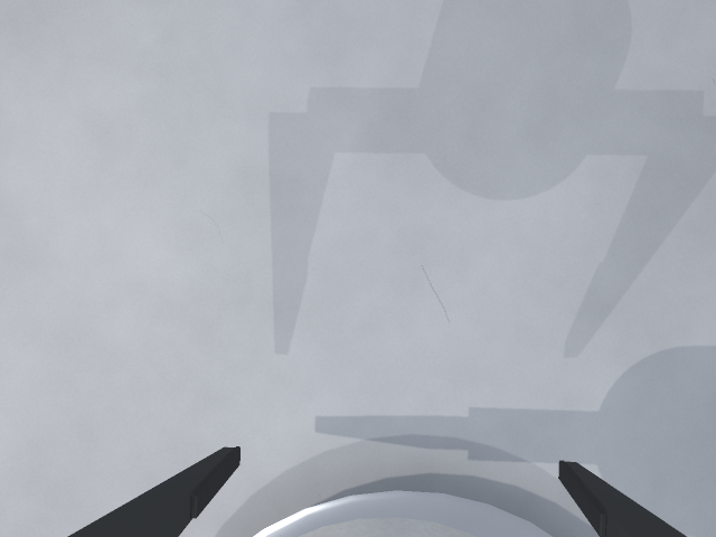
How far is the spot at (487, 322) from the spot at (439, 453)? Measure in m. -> 0.058
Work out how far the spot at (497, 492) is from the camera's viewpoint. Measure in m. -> 0.201
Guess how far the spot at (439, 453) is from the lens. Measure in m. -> 0.202
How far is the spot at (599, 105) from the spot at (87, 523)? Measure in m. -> 0.274
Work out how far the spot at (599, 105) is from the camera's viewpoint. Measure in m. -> 0.193
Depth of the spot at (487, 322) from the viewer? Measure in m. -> 0.199
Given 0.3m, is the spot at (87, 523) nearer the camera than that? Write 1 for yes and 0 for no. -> 1
